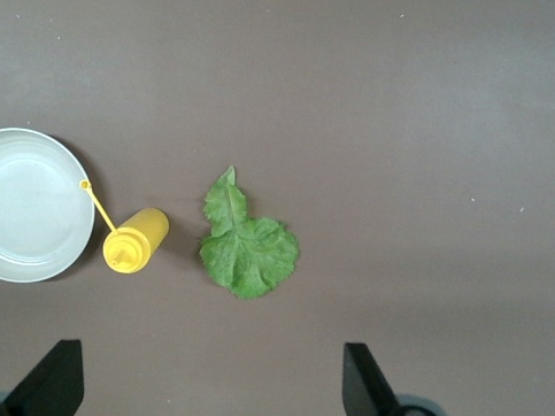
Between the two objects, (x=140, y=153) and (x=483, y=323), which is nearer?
(x=140, y=153)

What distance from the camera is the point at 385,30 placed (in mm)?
547

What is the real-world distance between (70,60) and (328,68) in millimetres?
323

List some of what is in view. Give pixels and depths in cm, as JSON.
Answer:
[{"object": "beige plate", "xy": [17, 205], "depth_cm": 55.0}, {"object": "lettuce", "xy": [247, 241], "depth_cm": 56.3}, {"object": "bottle", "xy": [133, 241], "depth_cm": 42.3}]

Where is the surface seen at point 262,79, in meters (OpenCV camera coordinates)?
(-0.019, -0.160, 0.548)

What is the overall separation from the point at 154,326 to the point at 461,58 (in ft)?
1.704

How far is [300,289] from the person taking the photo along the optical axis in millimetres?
585

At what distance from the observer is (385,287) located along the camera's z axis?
590 millimetres

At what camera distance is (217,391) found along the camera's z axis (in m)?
0.600

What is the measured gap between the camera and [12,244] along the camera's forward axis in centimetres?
55.6

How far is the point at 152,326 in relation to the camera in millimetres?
585

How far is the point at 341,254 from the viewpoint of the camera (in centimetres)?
58.2

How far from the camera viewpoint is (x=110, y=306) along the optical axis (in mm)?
579

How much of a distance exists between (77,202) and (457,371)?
543mm

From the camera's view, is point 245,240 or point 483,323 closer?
point 245,240

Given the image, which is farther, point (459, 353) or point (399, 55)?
point (459, 353)

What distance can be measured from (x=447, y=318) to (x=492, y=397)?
0.125 metres

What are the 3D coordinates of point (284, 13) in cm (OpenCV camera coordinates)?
(0.8, -24.0, 53.9)
